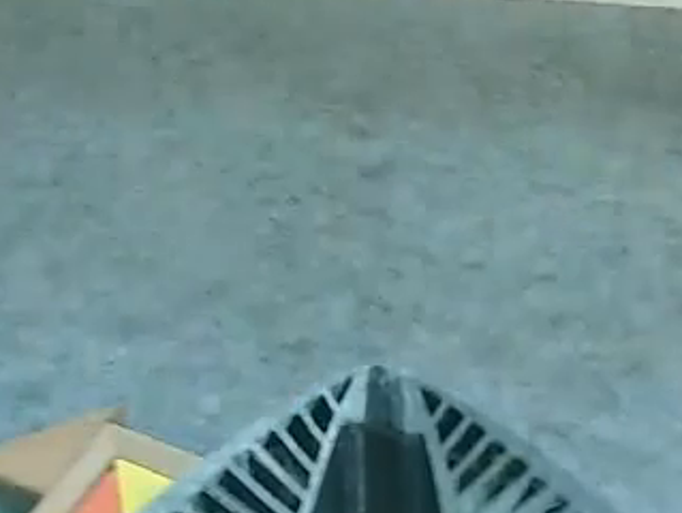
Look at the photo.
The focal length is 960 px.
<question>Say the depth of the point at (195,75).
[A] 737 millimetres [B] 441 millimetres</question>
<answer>B</answer>
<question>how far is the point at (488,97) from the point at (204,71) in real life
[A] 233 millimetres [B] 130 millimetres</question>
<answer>B</answer>
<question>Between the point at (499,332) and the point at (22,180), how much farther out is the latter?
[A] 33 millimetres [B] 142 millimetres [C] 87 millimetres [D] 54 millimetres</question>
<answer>C</answer>
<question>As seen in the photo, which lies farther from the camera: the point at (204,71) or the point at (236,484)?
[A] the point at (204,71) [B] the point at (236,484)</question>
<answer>A</answer>
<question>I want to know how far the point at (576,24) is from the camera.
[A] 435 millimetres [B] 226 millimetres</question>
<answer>A</answer>
